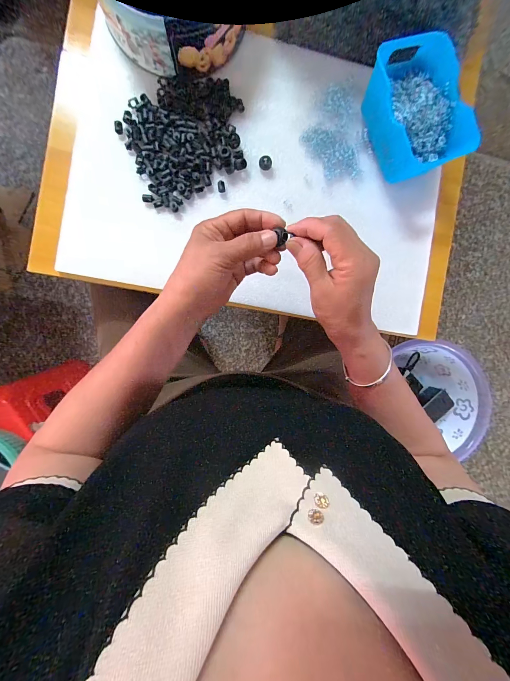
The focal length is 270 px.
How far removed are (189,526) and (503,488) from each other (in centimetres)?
132.2

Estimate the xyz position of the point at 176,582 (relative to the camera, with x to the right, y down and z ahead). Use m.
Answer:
(-0.039, 0.120, 0.133)

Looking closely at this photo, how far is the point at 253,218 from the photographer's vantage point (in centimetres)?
25.8

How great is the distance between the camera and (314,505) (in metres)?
0.173

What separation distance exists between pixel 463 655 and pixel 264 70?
0.586 m

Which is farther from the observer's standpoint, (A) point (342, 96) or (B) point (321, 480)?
(A) point (342, 96)

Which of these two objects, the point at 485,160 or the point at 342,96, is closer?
the point at 342,96

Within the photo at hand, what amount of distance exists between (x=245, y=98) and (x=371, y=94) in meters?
0.169

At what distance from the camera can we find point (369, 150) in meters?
0.392

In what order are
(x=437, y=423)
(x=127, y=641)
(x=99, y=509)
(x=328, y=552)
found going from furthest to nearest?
(x=437, y=423) → (x=99, y=509) → (x=328, y=552) → (x=127, y=641)

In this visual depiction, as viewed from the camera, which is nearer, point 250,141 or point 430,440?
point 430,440

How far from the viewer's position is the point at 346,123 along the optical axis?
15.37 inches

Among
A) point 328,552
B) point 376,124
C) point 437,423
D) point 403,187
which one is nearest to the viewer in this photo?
point 328,552

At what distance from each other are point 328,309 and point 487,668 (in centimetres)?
22.3

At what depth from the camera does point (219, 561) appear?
14.1 cm

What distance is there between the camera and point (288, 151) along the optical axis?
0.389 m

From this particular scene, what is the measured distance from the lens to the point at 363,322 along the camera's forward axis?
0.259 meters

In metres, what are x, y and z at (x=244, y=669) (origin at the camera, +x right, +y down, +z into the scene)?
(-0.004, 0.139, 0.113)

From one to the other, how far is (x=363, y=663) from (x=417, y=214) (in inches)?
18.90

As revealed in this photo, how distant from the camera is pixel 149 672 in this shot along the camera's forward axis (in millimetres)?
108

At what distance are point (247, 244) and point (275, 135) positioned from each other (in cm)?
25.8

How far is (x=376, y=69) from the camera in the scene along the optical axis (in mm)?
331

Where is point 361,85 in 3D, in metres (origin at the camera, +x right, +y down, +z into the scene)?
(0.151, -0.362, 0.381)
